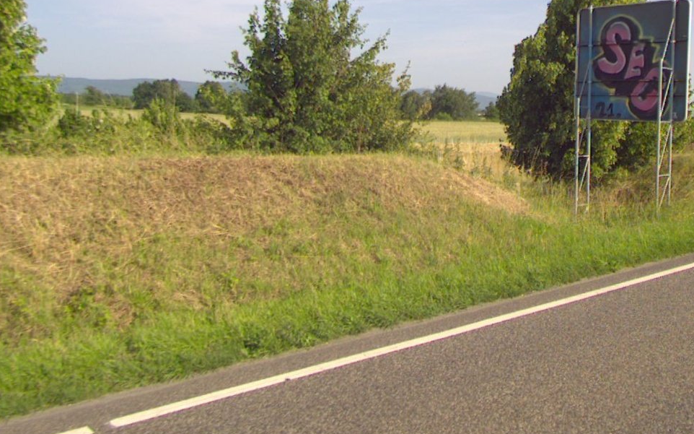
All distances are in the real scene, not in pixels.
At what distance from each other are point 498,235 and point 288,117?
407 centimetres

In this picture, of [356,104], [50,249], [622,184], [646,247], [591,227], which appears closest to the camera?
[50,249]

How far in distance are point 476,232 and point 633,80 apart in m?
7.33

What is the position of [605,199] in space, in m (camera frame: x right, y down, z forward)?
(6.02, -0.36, 16.26)

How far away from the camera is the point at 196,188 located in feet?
24.5

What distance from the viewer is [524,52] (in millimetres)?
18145

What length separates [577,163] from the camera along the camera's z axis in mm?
17207

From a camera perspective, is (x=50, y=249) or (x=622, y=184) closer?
(x=50, y=249)

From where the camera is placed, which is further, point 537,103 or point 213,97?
point 537,103

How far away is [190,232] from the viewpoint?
22.3 feet

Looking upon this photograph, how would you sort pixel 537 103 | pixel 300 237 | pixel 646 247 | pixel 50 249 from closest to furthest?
pixel 50 249 → pixel 300 237 → pixel 646 247 → pixel 537 103

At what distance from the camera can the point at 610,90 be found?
14.4 m

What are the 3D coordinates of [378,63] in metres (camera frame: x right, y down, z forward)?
(0.49, -2.32, 11.11)

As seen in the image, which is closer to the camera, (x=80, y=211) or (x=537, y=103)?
(x=80, y=211)

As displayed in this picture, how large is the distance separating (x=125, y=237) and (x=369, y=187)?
10.4 feet

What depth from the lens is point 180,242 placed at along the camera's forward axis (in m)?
6.65

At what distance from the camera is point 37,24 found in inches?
383

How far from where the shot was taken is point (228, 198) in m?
7.47

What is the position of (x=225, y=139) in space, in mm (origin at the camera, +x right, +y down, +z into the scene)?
(-1904, -1194, 11464)

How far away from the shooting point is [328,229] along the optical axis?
7689mm

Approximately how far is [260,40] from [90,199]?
4981mm

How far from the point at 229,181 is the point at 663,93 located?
361 inches

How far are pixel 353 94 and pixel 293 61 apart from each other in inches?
46.6
